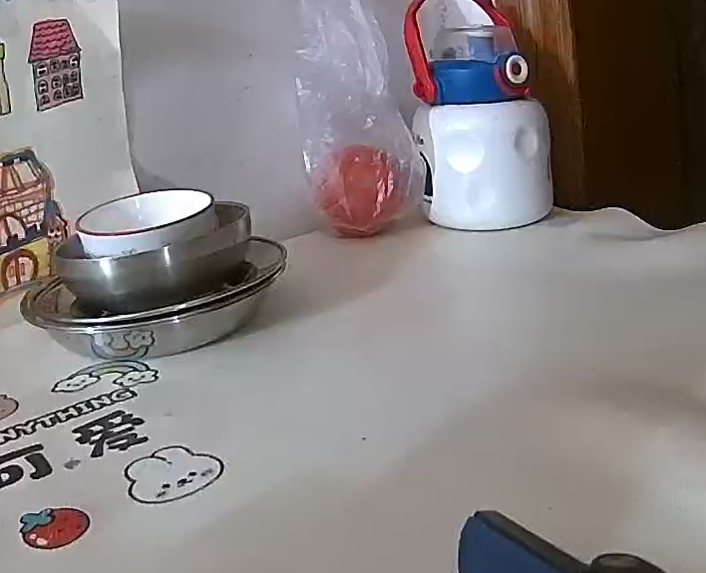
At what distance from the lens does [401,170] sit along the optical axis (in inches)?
22.24

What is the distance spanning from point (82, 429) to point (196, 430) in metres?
0.059

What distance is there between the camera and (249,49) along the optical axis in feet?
1.873

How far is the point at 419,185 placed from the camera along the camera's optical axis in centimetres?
58.0

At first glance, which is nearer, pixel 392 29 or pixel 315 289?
pixel 315 289

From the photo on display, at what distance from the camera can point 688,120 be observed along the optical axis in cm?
75.7

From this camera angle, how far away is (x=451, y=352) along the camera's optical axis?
0.382m

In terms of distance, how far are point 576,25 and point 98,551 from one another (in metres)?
0.571

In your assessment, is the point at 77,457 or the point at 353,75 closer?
the point at 77,457

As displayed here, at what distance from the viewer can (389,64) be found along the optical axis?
1.759ft

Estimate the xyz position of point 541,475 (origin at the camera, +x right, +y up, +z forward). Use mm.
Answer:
(73, -70, 269)

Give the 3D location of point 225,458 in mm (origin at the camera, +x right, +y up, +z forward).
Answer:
(-53, -72, 301)

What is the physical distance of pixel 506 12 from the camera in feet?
2.080

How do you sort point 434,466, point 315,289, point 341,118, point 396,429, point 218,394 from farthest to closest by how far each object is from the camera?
point 341,118
point 315,289
point 218,394
point 396,429
point 434,466

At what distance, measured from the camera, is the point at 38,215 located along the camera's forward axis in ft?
1.586

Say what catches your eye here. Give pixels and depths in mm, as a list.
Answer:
- steel bowl [155, 269]: 409 mm
- steel plate [160, 324]: 377 mm

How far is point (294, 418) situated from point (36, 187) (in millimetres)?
278
